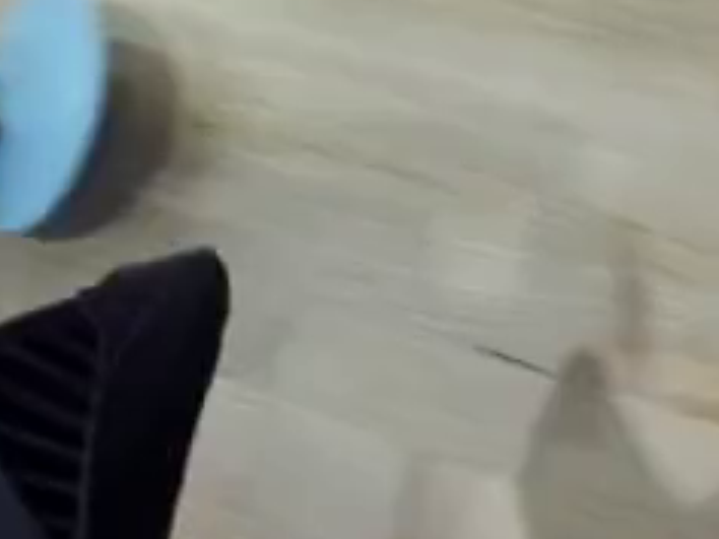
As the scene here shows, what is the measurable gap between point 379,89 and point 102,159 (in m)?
0.133

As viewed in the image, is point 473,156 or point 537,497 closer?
point 537,497

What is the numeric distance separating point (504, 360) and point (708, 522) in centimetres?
9.6

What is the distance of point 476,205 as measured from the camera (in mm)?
453

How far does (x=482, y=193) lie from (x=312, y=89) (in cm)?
9.3

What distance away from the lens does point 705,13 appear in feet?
1.433

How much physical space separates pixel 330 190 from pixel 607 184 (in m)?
0.118

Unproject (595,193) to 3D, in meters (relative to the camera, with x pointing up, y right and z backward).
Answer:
(0.030, 0.094, -0.437)

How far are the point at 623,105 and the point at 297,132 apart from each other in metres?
0.141

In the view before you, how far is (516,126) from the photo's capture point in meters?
0.454

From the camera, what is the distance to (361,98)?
0.480 m

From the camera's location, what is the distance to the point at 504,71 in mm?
461

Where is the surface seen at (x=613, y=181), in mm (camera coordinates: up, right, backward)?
(35, 102, -436)

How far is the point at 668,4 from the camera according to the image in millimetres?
443

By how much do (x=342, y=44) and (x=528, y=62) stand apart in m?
0.085

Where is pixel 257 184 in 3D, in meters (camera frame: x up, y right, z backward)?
(0.038, -0.043, -0.489)

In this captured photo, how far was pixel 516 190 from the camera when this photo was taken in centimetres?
44.8

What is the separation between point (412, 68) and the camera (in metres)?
0.475

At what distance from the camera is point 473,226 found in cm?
45.1
